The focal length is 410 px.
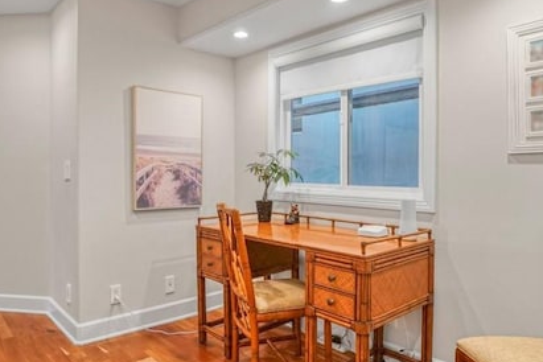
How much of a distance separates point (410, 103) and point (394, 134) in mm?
204

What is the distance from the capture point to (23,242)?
130 inches

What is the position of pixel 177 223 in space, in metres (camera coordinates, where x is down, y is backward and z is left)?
(0.34, -3.26, 0.76)

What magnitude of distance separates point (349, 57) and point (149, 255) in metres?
2.02

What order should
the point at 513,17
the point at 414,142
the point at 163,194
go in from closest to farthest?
the point at 513,17, the point at 414,142, the point at 163,194

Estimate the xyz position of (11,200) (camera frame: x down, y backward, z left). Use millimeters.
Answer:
(160, -3321, 2170)

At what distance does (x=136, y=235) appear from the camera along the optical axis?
3.02 m

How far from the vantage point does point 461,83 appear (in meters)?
2.23

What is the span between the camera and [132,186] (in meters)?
2.97

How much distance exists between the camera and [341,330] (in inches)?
109

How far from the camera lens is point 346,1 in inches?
96.6

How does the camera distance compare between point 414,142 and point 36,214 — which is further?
point 36,214

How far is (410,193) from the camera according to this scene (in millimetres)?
2505

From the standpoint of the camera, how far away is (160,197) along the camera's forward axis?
3.11m

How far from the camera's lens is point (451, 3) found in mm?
2264

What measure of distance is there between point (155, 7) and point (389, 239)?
2.42 metres

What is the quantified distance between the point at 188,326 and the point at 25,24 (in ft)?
9.03

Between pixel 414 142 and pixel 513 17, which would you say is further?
pixel 414 142

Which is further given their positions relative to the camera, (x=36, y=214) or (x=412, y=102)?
(x=36, y=214)

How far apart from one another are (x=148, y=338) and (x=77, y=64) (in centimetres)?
196

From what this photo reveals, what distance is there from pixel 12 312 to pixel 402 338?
2987 millimetres

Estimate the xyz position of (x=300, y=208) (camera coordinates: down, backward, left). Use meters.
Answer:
(0.20, -3.08, -0.21)

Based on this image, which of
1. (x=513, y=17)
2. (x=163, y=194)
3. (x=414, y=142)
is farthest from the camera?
(x=163, y=194)
